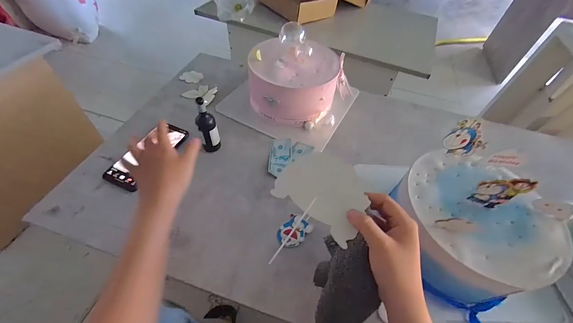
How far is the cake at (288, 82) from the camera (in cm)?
54.6
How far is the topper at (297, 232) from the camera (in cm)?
40.0
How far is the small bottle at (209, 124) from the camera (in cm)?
45.1
